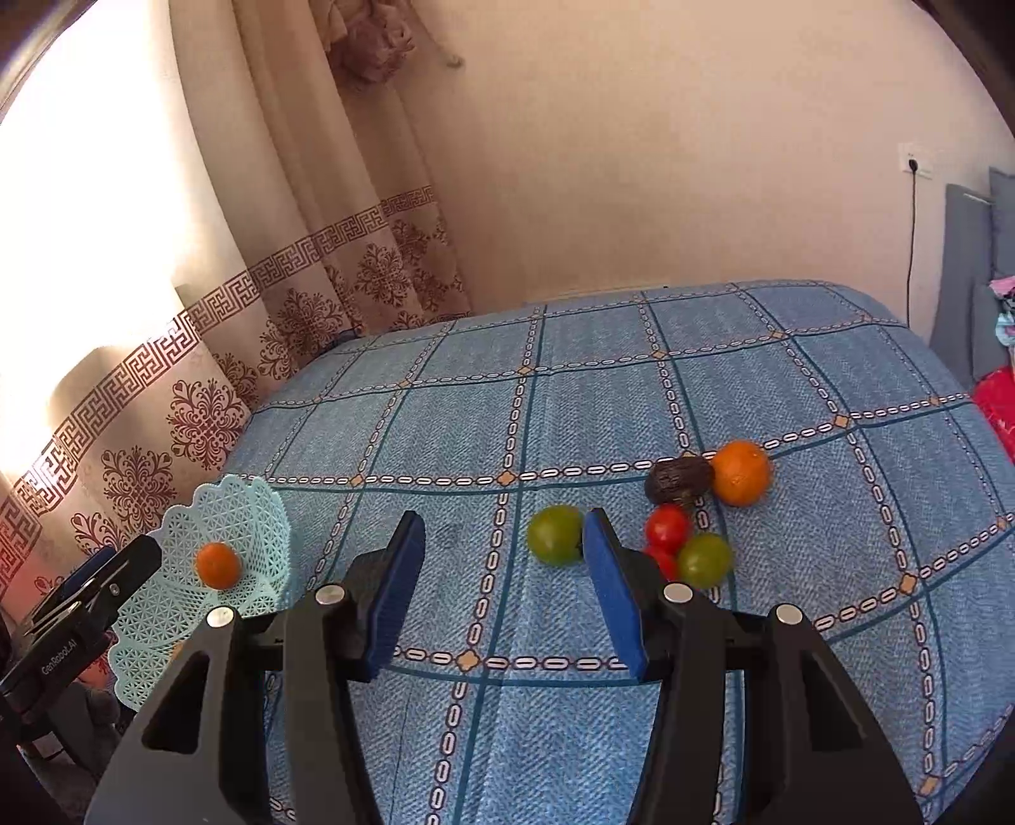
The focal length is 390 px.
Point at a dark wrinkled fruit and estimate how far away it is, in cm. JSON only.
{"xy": [674, 480], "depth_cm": 19.3}
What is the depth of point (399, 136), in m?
0.809
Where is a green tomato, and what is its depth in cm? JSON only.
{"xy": [555, 528], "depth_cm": 19.8}
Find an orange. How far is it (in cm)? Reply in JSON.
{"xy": [741, 465], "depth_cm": 18.8}
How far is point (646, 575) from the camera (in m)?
0.083
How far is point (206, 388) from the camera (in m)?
0.391
